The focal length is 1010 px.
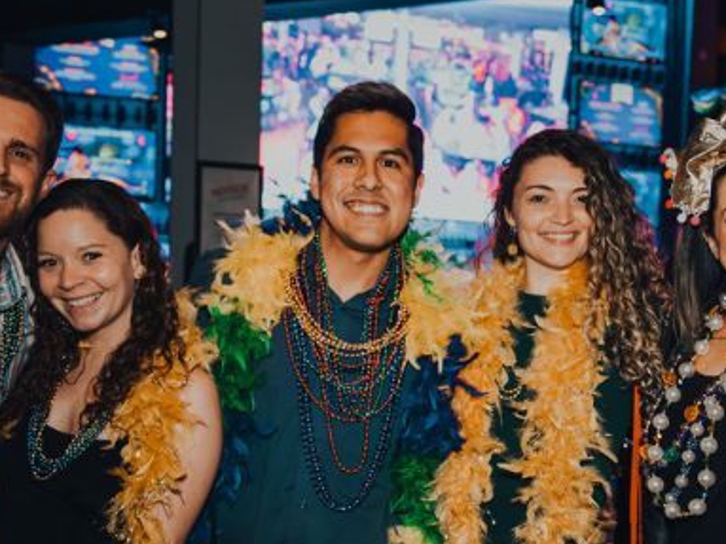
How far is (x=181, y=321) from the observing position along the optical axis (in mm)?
1757

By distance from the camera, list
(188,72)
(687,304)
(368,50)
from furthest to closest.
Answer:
(368,50) > (188,72) > (687,304)

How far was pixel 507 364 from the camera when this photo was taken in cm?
186

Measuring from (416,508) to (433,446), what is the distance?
0.11 meters

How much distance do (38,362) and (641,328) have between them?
3.54 ft

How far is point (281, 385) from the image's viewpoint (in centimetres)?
177

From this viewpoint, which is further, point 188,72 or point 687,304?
point 188,72

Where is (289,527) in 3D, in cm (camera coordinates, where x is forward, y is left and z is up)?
(168, 12, -43)

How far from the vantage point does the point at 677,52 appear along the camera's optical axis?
1295 centimetres

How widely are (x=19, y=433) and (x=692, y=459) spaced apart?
3.64 feet

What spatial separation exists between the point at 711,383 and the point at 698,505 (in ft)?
0.69

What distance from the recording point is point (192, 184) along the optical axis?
152 inches

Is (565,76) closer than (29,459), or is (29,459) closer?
(29,459)

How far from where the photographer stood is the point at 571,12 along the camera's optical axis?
40.6ft

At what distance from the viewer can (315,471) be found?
171 cm

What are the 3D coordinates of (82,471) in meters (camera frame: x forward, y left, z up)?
(1.57, 0.44, -0.31)

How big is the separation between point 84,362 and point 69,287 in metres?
0.13

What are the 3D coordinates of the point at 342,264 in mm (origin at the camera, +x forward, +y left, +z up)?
(1861, 39, 12)

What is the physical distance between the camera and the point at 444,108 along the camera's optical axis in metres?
11.8

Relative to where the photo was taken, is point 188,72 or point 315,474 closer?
point 315,474

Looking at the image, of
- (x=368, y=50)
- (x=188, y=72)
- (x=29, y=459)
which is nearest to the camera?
(x=29, y=459)

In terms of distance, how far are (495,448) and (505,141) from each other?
413 inches

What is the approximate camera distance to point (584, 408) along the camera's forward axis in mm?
1825
